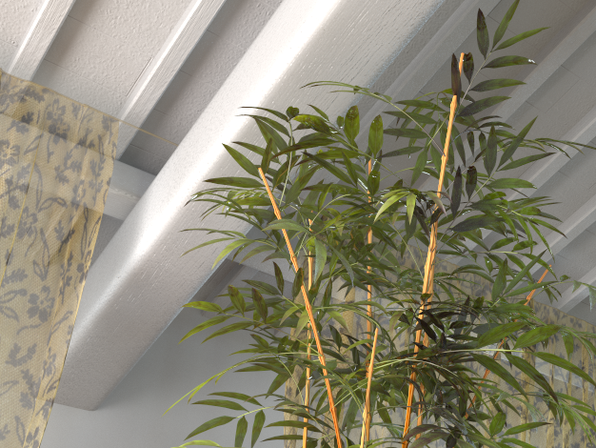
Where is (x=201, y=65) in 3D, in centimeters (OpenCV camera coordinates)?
(-36, -60, 328)

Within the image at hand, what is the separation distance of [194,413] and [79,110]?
6.62 metres

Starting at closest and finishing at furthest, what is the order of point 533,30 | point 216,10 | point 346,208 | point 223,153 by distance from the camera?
point 533,30 < point 223,153 < point 216,10 < point 346,208

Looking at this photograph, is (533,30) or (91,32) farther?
(91,32)

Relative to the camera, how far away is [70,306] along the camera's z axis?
941cm

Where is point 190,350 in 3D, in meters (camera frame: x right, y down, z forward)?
(-0.52, 0.62, 4.14)

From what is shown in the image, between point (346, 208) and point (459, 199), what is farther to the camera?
point (346, 208)

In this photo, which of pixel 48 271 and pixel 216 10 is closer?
pixel 216 10

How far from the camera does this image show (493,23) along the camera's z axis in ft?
10.8

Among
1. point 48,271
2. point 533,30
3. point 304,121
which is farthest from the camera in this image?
point 48,271

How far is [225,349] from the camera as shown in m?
4.24

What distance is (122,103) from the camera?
11.0ft

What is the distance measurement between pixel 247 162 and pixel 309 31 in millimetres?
483

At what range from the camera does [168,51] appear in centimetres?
315

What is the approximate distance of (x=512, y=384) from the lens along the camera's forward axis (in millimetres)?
1906

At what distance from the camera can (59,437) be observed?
3.69 metres

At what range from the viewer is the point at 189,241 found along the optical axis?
3120 millimetres

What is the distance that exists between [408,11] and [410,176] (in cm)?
134

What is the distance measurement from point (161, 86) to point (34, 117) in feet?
23.5

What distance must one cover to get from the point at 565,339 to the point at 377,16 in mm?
1122

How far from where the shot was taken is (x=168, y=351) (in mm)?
4073

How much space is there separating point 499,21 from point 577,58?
16.3 inches

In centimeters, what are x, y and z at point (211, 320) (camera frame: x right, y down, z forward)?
(-21, 23, 204)
